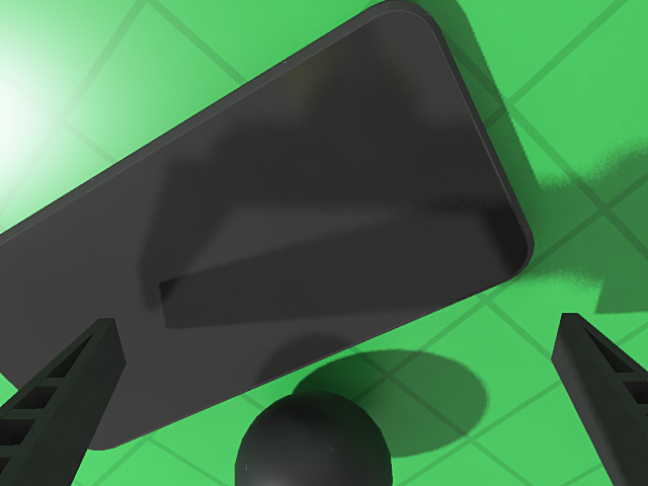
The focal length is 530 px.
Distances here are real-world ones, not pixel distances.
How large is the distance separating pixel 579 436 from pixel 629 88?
10.5 centimetres

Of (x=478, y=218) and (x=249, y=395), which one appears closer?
(x=478, y=218)

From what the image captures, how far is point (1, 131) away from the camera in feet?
0.420

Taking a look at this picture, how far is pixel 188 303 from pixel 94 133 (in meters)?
0.047

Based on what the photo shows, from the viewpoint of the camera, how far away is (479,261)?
0.420ft

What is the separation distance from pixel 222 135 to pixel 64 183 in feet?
0.153

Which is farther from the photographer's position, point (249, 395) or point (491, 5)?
point (249, 395)

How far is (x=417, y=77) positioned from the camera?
0.109 m

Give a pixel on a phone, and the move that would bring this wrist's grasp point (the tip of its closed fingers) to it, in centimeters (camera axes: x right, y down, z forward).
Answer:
(271, 227), offset (-1.5, -2.7, -0.2)

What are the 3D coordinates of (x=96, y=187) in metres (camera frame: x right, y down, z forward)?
(-0.053, -0.013, 0.125)

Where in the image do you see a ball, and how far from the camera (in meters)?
[313, 444], 0.129 meters

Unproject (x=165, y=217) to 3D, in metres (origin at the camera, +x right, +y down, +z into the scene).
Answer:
(-0.038, -0.006, 0.127)

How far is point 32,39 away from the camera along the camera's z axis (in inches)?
4.65

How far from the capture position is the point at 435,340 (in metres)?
0.150

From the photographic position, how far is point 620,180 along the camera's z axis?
0.126 meters

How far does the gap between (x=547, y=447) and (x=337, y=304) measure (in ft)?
0.285

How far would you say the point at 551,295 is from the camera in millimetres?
141

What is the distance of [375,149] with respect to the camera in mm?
117
